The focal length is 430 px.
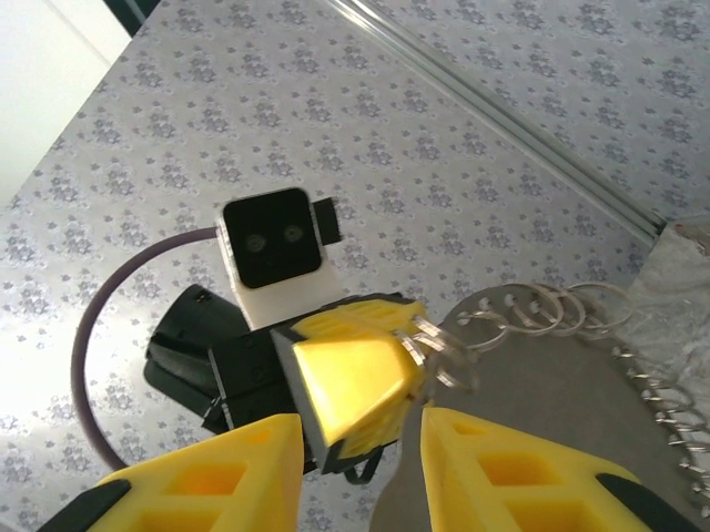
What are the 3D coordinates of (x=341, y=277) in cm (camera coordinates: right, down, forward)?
(-2.6, 1.9, 74.5)

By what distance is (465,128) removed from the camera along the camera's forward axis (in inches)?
30.60

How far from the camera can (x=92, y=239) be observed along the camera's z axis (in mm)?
695

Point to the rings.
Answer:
(521,305)

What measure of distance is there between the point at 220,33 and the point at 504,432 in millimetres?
819

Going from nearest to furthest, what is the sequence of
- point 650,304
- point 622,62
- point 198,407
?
point 198,407 < point 622,62 < point 650,304

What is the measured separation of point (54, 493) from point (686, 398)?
91.7cm

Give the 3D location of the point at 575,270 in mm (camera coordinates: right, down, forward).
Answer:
(405, 8, 797)

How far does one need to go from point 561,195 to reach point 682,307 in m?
0.277

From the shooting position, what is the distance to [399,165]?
76.2 centimetres

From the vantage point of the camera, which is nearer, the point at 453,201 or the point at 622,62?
the point at 622,62

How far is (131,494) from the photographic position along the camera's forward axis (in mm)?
61

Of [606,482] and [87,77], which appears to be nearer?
[606,482]

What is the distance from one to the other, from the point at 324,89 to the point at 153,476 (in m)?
0.764

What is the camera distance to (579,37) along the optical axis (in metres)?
0.549

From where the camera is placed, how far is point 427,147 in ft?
2.521

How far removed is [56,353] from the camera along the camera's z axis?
683 millimetres

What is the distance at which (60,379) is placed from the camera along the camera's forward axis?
683 millimetres
